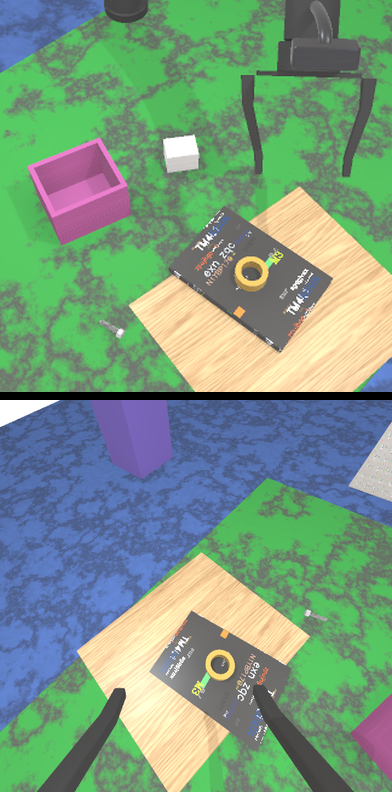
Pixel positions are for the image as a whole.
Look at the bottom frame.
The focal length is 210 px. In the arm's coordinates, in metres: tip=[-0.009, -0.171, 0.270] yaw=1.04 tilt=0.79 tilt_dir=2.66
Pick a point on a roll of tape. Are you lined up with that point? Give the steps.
Roll of tape: pixel (226, 658)
Where the gripper would land if lowered straight down: (195, 698)
Gap right in the image ~ 0.057 m
Gap up in the image ~ 0.060 m
Image right, in the arm's axes = (cos(yaw), sin(yaw)) = (cos(1.04), sin(1.04)) = (0.506, 0.862)
Image up, in the arm's axes = (-sin(yaw), cos(yaw)) = (-0.862, 0.506)
Move = gap right * image right + gap up * image up = 0.057 * (0.506, 0.862) + 0.060 * (-0.862, 0.506) = (-0.023, 0.079) m
Goal = tip + move = (-0.009, -0.171) + (-0.023, 0.079) = (-0.032, -0.092) m
Distance to move = sqrt((-0.023)**2 + 0.079**2) = 0.082 m
Lined up (within 0.02 m)? 0.082 >= 0.02, so no
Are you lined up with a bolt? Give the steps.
Bolt: pixel (314, 616)
Where the gripper would land if lowered straight down: (195, 698)
Gap right in the image ~ 0.241 m
Gap up in the image ~ 0.141 m
Image right, in the arm's axes = (cos(yaw), sin(yaw)) = (cos(1.04), sin(1.04)) = (0.506, 0.862)
Image up, in the arm's axes = (-sin(yaw), cos(yaw)) = (-0.862, 0.506)
Move = gap right * image right + gap up * image up = 0.241 * (0.506, 0.862) + 0.141 * (-0.862, 0.506) = (0.000, 0.279) m
Goal = tip + move = (-0.009, -0.171) + (0.000, 0.279) = (-0.009, 0.108) m
Distance to move = sqrt(0.000**2 + 0.279**2) = 0.279 m
Lined up (within 0.02 m)? 0.279 >= 0.02, so no
